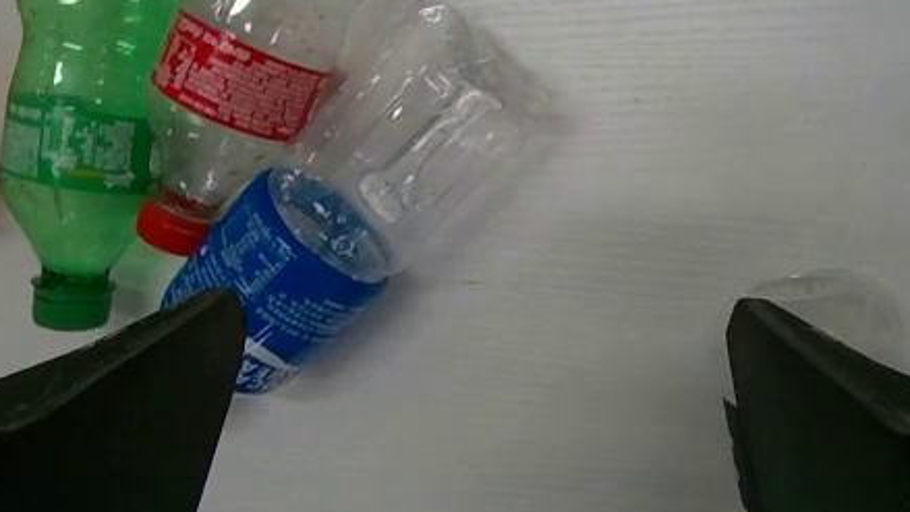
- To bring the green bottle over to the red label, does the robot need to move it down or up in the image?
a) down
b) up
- a)
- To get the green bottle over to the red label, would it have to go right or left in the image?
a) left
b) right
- b)
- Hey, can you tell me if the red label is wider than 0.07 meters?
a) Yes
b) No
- b)
